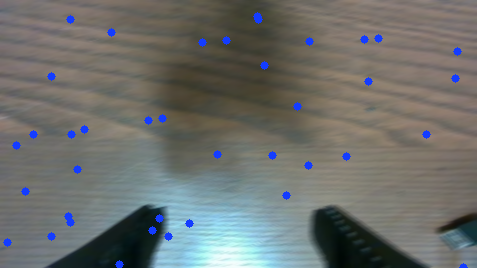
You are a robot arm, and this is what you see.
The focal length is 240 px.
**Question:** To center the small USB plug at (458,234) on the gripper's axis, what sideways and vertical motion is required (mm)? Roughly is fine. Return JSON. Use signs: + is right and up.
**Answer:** {"right_mm": 173, "up_mm": -81}

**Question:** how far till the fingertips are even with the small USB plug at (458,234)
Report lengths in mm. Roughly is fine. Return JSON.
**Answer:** {"result_mm": 65}

